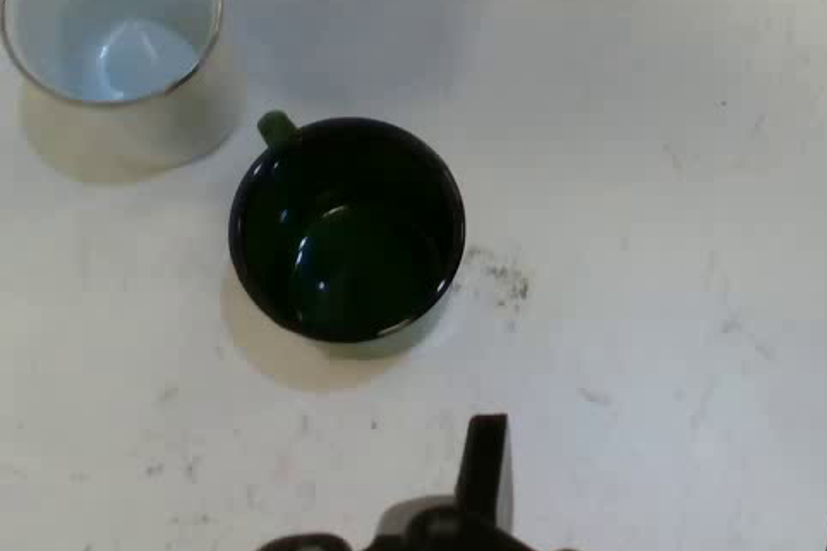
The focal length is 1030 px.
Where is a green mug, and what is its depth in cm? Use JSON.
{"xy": [350, 230], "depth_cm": 48.9}
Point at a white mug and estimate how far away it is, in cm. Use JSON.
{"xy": [114, 23], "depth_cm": 49.7}
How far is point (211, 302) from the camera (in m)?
0.480
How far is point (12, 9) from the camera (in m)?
0.425
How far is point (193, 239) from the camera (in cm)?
48.6
